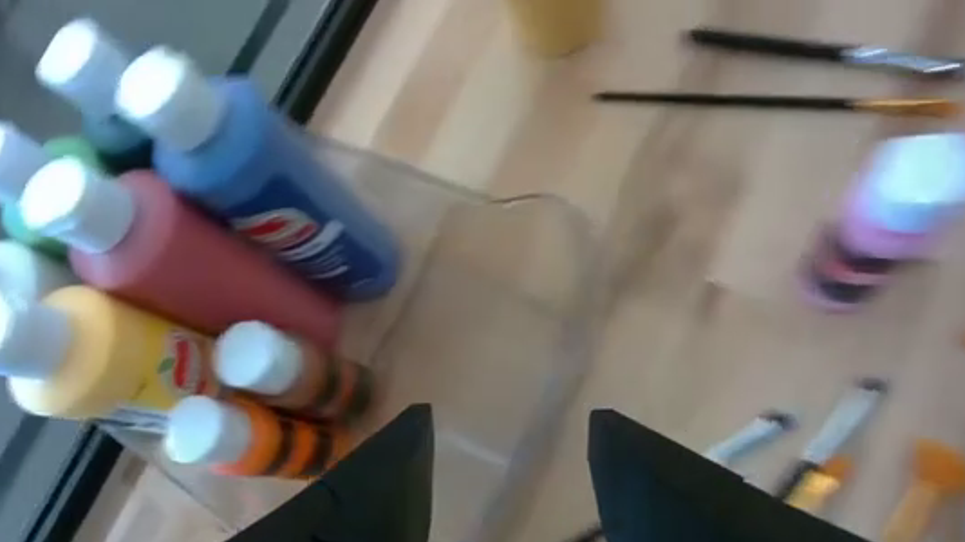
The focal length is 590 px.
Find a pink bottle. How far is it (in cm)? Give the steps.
Position in the image: (154, 253)
Edge pixels: (148, 309), (210, 220)
Size in pixels = sqrt((210 - 148)^2 + (309 - 220)^2) = 108 px
Actual size: about 4.2 cm
Distance from the camera = focal length * actual size / size in pixels = 590 * 4.2 / 108 = 22.9 cm
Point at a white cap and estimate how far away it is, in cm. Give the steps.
Position in the image: (170, 100)
Edge pixels: (146, 133), (196, 66)
Size in pixels = sqrt((196 - 146)^2 + (133 - 66)^2) = 84 px
Actual size: about 2.9 cm
Distance from the camera = focal length * actual size / size in pixels = 590 * 2.9 / 84 = 20.4 cm
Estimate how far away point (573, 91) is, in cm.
34.2
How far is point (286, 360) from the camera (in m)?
0.241
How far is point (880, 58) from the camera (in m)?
0.290
